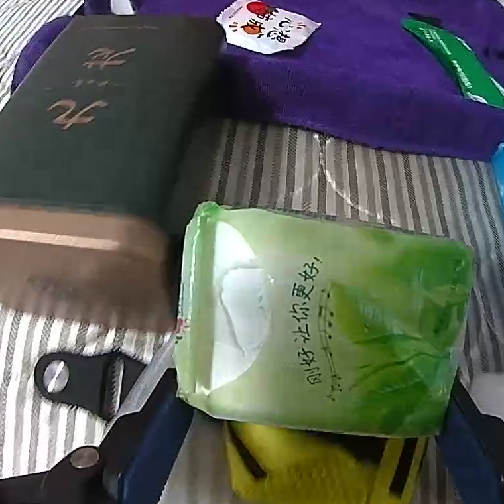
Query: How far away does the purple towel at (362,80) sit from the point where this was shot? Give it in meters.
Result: Approximately 0.182 meters.
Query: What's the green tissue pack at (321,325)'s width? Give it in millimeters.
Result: Approximately 68 millimeters.
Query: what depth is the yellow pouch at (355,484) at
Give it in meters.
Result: Approximately 0.114 meters.
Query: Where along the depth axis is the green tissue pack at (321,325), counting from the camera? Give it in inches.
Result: Approximately 3.6 inches.
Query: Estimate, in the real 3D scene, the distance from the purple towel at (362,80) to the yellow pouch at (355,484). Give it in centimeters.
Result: Approximately 17.3 centimeters.
